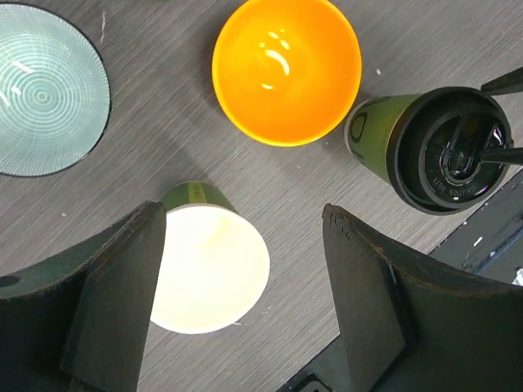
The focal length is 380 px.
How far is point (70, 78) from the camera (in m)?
0.285
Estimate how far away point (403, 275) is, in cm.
7.6
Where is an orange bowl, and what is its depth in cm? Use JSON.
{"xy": [287, 59], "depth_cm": 30.7}
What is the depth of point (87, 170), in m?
0.317
